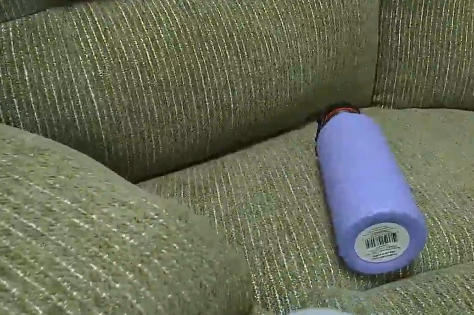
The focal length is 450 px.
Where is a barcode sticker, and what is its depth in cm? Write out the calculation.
Pixel: (381, 241)
Opposite edges: (354, 249), (409, 235)
Size in pixels = √((409 - 354)² + (249 - 235)²) = 57 px
Actual size ≈ 4.5 cm
Depth = focal length × actual size / size in pixels = 450 × 4.5 / 57 = 35.5 cm
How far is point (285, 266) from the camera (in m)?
0.381
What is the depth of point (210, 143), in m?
0.537
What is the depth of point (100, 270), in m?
0.197
